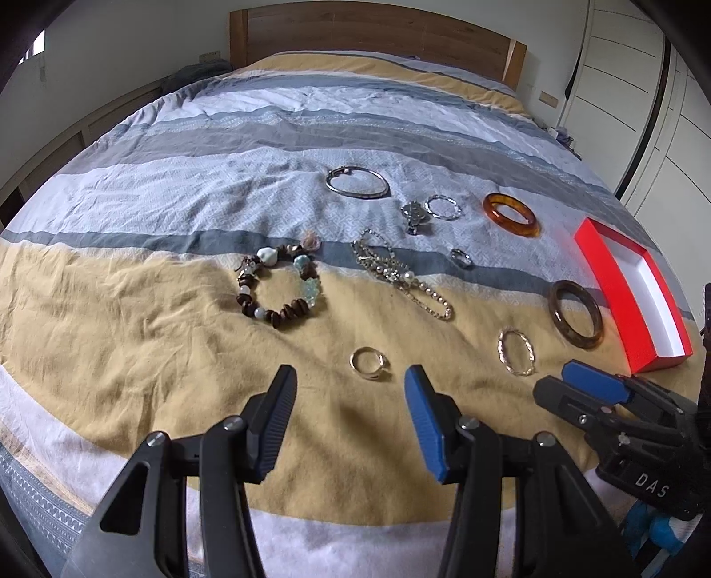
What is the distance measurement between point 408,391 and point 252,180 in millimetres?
260

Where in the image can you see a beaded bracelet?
(279, 284)

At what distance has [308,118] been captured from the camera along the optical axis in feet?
1.402

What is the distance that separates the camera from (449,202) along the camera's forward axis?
10.88 inches

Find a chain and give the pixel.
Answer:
(400, 276)

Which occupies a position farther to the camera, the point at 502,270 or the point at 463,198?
the point at 463,198

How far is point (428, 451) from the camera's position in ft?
0.252

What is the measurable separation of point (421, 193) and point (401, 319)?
175 mm

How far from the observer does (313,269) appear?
0.647 feet

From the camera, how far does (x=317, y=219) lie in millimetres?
228

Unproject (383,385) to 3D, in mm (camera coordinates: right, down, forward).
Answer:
(18, 48, 147)

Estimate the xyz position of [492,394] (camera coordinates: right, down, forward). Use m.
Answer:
(0.086, 0.058, 0.145)

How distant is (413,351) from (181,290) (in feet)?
0.540

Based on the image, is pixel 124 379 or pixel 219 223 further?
pixel 219 223

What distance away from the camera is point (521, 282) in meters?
0.214

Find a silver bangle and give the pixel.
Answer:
(356, 182)

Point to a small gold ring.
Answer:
(368, 363)

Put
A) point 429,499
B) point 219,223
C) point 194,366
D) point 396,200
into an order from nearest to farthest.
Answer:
point 429,499 → point 194,366 → point 219,223 → point 396,200

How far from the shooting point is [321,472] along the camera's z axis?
0.116 metres

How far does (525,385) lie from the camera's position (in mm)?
151

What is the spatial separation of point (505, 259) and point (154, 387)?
30.2 centimetres
